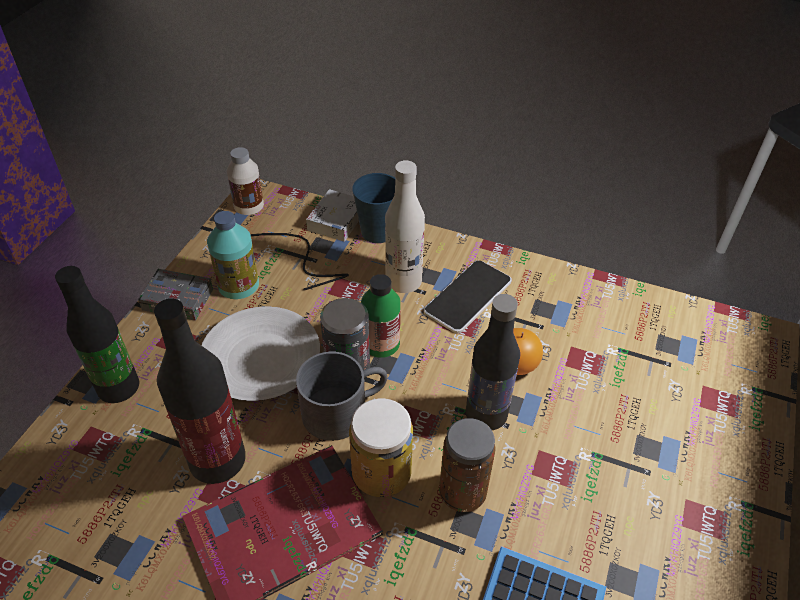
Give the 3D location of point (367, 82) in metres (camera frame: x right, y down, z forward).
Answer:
(-0.124, -0.828, 2.860)

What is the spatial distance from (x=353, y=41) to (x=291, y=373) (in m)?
2.29

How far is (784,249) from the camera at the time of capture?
225.7cm

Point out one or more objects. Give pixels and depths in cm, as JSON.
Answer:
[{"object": "box", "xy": [334, 216], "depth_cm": 130.2}, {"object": "jar", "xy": [466, 464], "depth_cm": 87.4}]

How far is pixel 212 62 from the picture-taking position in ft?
9.67

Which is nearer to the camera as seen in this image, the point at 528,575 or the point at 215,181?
the point at 528,575

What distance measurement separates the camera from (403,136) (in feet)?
8.62

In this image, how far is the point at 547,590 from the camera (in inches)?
34.57

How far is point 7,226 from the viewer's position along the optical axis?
2.10 meters

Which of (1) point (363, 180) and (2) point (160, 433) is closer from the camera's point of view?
(2) point (160, 433)

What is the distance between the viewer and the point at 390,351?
3.688ft

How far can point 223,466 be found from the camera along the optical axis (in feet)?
3.16

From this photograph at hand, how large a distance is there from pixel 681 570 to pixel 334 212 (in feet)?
2.53

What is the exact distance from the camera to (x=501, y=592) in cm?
87.5

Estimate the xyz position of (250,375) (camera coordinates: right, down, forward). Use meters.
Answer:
(-0.219, 0.110, 1.099)

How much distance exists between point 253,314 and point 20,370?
3.539 feet

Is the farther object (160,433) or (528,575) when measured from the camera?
(160,433)

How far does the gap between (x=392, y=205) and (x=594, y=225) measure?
4.455 feet
